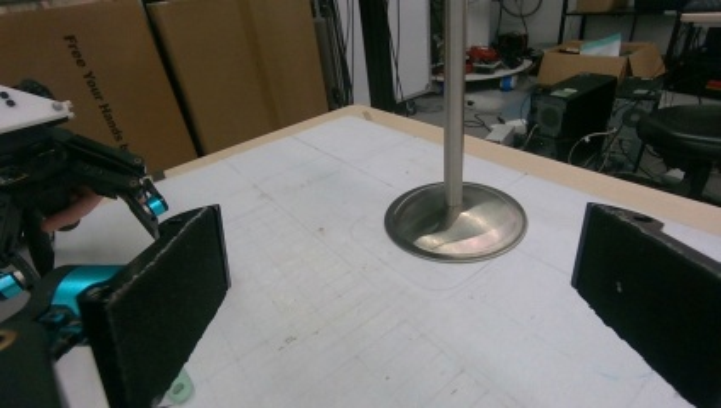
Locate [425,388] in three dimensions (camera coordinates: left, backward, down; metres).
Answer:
(-0.043, -0.240, 0.121)

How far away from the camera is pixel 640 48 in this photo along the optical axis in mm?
2295

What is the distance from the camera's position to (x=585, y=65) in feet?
7.651

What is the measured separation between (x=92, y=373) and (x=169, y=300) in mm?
302

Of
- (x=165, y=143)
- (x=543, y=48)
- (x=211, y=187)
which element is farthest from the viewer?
(x=543, y=48)

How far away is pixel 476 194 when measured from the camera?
0.411 meters

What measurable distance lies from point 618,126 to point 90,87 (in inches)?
90.94

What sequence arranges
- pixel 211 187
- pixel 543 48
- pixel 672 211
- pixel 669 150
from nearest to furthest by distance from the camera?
1. pixel 672 211
2. pixel 211 187
3. pixel 669 150
4. pixel 543 48

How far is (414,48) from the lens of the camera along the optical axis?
257.3cm

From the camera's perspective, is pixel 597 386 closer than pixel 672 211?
Yes

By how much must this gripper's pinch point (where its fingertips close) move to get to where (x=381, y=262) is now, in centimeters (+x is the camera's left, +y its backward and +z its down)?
(-1.2, -23.9, 5.0)

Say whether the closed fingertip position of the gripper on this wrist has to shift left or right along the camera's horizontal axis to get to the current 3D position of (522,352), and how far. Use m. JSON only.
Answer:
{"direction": "right", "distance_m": 0.103}

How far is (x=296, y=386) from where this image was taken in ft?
0.831

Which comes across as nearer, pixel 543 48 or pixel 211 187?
pixel 211 187

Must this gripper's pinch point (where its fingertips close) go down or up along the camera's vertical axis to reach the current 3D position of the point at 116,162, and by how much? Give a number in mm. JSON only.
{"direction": "up", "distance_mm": 40}

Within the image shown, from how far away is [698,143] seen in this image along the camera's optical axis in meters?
0.908

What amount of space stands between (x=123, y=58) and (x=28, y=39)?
0.321 m

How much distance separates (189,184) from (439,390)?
1.550ft

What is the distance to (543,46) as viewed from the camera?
3.262 meters

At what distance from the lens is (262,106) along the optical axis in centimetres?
202.8

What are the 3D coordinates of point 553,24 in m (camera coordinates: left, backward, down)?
(-1.653, -3.135, -1.529)

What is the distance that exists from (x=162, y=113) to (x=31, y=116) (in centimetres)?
183.6

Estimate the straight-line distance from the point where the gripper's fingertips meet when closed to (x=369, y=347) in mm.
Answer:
189

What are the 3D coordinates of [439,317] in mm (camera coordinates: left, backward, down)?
(-62, -288, 89)

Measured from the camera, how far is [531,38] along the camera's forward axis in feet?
10.863

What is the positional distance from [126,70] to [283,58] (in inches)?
29.49

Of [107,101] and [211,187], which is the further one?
[107,101]
